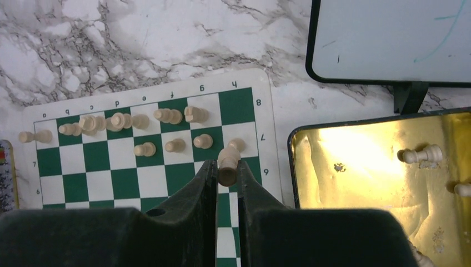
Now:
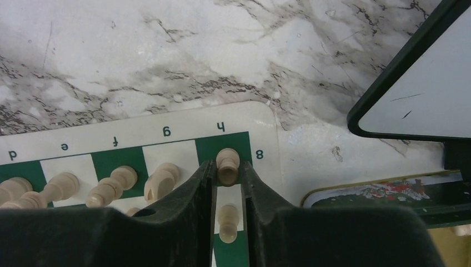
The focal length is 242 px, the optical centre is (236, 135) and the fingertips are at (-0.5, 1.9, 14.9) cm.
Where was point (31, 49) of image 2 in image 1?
[135, 44]
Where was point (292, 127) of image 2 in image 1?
[280, 84]
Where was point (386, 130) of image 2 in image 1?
[334, 76]
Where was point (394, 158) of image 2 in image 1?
[355, 106]
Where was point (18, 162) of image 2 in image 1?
[118, 107]
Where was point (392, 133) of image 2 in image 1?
[339, 78]
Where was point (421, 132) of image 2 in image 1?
[357, 75]
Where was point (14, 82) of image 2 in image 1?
[124, 62]
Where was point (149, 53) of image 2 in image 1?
[195, 43]
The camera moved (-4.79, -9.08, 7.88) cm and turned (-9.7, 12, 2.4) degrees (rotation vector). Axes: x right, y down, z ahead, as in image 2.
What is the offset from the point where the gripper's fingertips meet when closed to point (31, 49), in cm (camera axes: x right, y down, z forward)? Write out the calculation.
In image 1: (135, 44)
Lens distortion: small
Without the rotation = (135, 44) rotated by (9.7, -12, -2.4) degrees = (50, -16)
Disparity in y = -16 − 49 = -65 px
Pixels from centre = -16 − 135 = -151 px
Depth = (focal length × move down − pixels from centre × move ahead) ÷ disparity = (242 × (-9.08) − (-151) × 7.88) ÷ (-65) = (-2197.36 − (-1189.88)) ÷ (-65) = -1007.48 ÷ (-65) = 15.5 cm
Right of the camera ≈ -13.3 cm
Down from the camera ≈ -5.6 cm
Offset = (right, down, depth) − fingertips = (-13.3, -5.6, 15.5) − (-0.5, 1.9, 14.9) = (-12.8, -7.5, 0.6) cm
Between the fingers? no
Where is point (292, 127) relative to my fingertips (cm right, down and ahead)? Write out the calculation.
In image 1: (280, 84)
Lens distortion: small
Without the rotation = (280, 84) rotated by (9.7, -12, -2.4) degrees = (227, 39)
Disparity in y = 39 − 127 = -88 px
Pixels from centre = 39 − 135 = -96 px
Depth = (focal length × move down − pixels from centre × move ahead) ÷ disparity = (242 × (-9.08) − (-96) × 7.88) ÷ (-88) = (-2197.36 − (-756.48)) ÷ (-88) = -1440.88 ÷ (-88) = 16.4 cm
Right of the camera = (x − centre x) × depth ÷ focal length = (292 − 236) × 16.4 ÷ 242 = 3.8 cm
Down from the camera = (y − centre y) × depth ÷ focal length = (127 − 135) × 16.4 ÷ 242 = -0.5 cm
Offset = (right, down, depth) − fingertips = (3.8, -0.5, 16.4) − (-0.5, 1.9, 14.9) = (4.3, -2.4, 1.5) cm
Between the fingers? no
